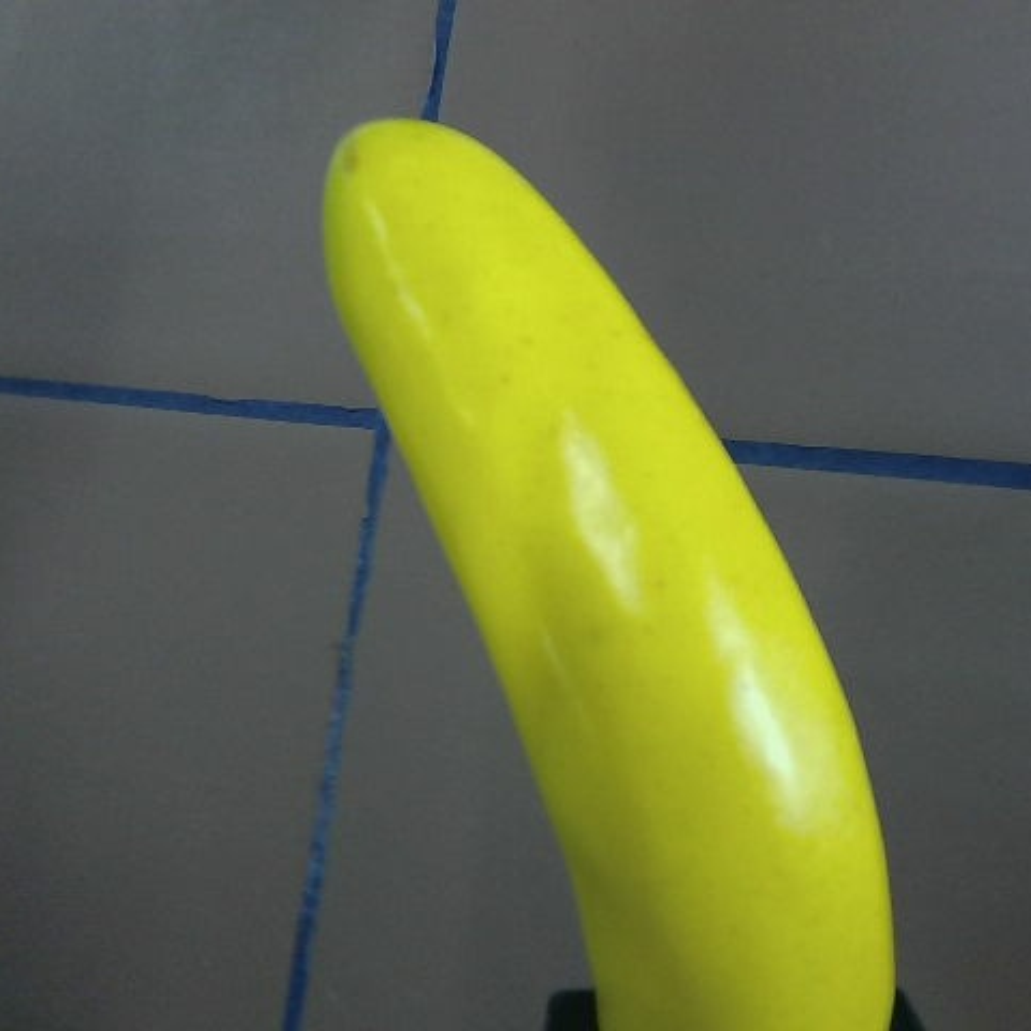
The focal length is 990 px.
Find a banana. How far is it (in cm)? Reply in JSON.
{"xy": [673, 692], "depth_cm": 11.4}
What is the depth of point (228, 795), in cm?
48.5
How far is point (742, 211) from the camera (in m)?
0.430
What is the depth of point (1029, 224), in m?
0.390
